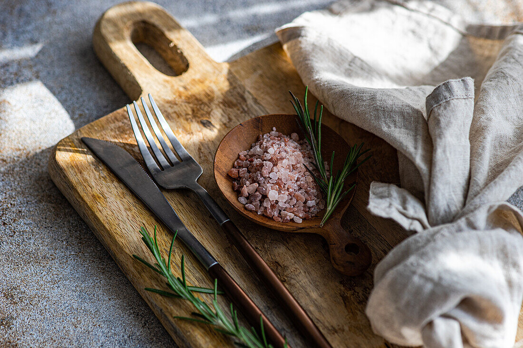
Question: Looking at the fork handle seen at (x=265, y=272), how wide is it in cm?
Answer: 0.8 centimeters

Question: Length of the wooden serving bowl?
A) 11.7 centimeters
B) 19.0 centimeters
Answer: A

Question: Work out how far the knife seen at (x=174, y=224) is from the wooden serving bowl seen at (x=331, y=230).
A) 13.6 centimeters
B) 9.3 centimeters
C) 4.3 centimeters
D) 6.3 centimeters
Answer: B

